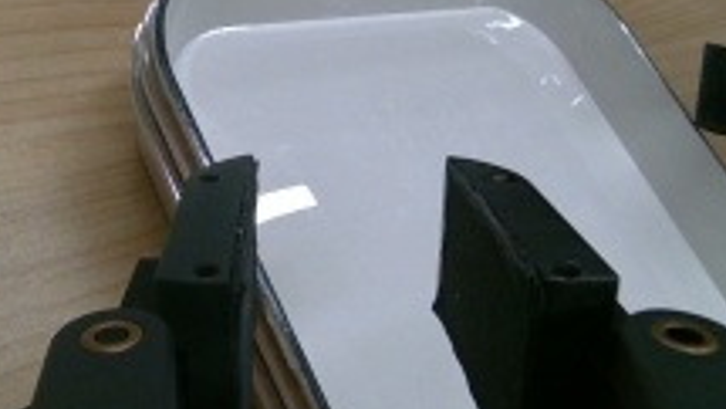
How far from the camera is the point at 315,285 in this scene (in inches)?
6.13

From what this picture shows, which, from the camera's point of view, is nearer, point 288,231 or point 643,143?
point 288,231

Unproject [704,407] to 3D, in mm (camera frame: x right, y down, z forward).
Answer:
(26, 16, 61)

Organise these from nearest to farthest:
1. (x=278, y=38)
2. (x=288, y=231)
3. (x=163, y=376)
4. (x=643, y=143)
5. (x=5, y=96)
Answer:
(x=163, y=376) → (x=5, y=96) → (x=288, y=231) → (x=278, y=38) → (x=643, y=143)

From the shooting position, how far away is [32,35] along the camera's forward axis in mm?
145

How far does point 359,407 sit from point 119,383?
3.73 inches

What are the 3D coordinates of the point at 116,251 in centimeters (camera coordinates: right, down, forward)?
(-4.7, 0.9, 13.5)

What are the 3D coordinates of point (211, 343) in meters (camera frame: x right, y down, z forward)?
(-0.015, 0.014, 0.071)

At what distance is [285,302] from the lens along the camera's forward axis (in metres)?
0.151

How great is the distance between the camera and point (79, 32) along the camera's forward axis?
0.152 metres

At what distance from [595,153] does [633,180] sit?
14mm

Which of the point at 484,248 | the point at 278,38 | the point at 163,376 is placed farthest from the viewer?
the point at 278,38

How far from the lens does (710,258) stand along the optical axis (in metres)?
0.223

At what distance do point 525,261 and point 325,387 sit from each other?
0.081m

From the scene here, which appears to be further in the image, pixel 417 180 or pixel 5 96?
pixel 417 180

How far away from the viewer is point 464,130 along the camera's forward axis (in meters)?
0.200

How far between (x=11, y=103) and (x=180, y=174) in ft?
0.166

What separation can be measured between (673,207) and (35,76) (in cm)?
18.0

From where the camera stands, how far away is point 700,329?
0.231ft

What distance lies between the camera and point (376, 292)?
0.536ft

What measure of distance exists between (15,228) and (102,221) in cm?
1.6

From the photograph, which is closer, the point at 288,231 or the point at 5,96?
the point at 5,96

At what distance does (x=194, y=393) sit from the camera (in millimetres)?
73
